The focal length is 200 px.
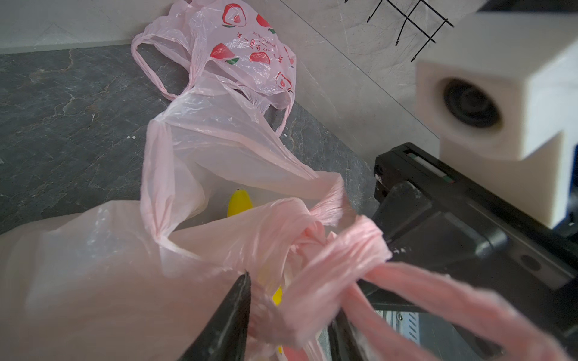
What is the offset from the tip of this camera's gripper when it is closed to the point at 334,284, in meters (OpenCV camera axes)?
(0.017, -0.010, -0.018)

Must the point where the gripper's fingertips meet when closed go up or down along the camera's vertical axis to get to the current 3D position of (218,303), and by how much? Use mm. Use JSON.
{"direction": "down", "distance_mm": 32}

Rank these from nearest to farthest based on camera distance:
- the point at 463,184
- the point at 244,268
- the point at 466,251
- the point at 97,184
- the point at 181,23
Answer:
the point at 466,251 → the point at 463,184 → the point at 244,268 → the point at 97,184 → the point at 181,23

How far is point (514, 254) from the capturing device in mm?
84

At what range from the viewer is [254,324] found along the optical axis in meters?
0.08

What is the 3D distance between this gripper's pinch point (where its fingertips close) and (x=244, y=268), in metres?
0.04

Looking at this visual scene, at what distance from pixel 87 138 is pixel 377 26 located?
0.67 metres

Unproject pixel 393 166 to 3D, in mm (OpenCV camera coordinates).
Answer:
(63, -3, 122)

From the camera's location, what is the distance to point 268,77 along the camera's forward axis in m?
0.55

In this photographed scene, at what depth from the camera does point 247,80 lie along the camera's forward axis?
0.52 meters

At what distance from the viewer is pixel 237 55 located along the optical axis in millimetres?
506

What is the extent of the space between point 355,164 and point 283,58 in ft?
1.20

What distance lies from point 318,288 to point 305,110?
0.65 meters

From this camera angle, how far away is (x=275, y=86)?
0.55 meters

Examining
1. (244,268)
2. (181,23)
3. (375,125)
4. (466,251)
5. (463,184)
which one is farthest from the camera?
(375,125)

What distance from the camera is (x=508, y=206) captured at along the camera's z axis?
0.299ft

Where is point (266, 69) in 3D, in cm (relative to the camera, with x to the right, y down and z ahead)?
(-5.9, -25.8, 54.3)

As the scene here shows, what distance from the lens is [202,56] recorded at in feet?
1.52

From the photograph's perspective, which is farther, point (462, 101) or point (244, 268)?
point (244, 268)

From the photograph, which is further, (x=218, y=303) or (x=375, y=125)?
(x=375, y=125)

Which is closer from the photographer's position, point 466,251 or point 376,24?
point 466,251

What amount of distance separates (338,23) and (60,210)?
694mm

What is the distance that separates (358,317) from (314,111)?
72.4 cm

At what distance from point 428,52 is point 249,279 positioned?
106 millimetres

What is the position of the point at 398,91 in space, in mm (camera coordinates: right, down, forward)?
(324, -224, 597)

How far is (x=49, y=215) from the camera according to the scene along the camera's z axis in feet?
0.76

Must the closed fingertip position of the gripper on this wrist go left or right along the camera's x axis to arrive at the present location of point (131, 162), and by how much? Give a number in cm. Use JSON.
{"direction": "left", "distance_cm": 24.1}
